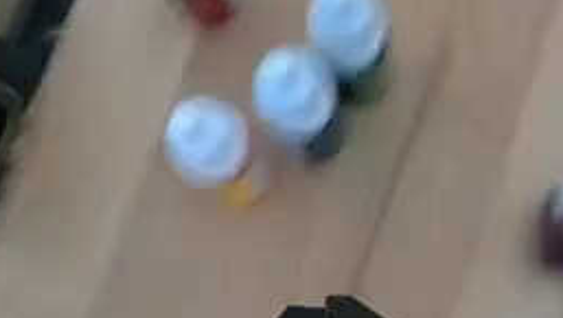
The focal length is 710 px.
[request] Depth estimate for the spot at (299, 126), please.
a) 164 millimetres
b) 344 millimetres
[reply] a)
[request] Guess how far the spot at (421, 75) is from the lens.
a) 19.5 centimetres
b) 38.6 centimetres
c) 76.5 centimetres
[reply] a)
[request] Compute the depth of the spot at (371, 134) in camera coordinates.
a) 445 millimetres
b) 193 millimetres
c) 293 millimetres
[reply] b)
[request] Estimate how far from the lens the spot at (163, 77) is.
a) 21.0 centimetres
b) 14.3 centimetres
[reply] a)
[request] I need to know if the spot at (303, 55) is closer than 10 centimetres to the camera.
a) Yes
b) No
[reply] b)
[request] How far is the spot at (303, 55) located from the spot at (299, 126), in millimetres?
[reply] 16 millimetres.
